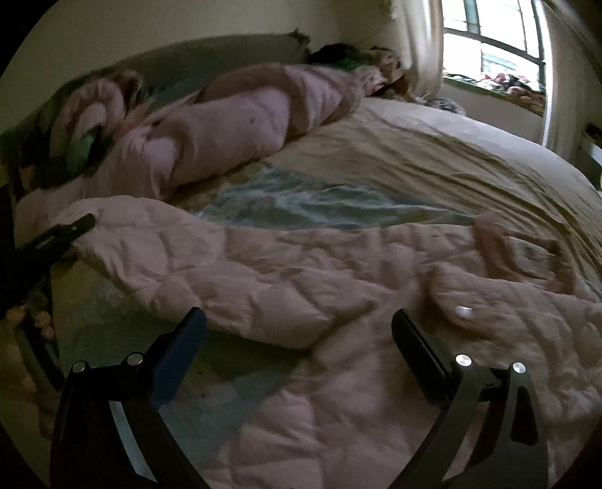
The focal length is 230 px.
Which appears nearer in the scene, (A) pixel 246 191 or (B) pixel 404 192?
(B) pixel 404 192

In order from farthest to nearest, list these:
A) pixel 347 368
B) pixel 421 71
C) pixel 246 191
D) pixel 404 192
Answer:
pixel 421 71 > pixel 246 191 > pixel 404 192 > pixel 347 368

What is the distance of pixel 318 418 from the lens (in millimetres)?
151

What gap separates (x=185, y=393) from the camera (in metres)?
0.192

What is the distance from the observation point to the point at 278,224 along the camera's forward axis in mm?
397

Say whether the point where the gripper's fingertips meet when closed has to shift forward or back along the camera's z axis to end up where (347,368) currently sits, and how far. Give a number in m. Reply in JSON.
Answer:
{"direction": "forward", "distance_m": 0.052}

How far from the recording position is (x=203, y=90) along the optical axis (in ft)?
2.075

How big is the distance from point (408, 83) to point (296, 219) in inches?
84.23

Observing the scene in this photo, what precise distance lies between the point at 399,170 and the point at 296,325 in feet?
1.429

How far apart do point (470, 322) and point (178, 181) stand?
618mm

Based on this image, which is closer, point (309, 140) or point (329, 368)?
point (329, 368)

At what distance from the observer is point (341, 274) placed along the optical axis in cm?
25.5

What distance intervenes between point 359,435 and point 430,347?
127 mm

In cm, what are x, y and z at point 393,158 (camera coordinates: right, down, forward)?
(24.2, -23.0, 53.4)

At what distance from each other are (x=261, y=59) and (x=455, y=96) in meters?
1.877

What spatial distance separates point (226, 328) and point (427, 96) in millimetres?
2391

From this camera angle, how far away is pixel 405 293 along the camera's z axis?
22.6cm

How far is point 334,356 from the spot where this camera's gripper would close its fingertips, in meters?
0.094

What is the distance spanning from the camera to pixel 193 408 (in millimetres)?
179

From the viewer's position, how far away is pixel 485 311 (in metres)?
0.163

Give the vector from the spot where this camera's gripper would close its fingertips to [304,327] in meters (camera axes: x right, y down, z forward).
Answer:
(0.003, 0.040, 0.082)

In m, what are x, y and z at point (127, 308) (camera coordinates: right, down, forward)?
(-0.277, 0.099, 0.284)

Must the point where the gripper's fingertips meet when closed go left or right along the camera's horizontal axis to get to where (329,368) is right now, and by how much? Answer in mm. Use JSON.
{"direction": "right", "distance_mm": 26}

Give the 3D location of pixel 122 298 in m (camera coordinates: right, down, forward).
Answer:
(-0.302, 0.087, 0.301)

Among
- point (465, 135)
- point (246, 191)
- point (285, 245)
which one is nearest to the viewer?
point (285, 245)

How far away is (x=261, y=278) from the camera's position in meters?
0.258

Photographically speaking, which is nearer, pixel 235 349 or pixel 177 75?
pixel 235 349
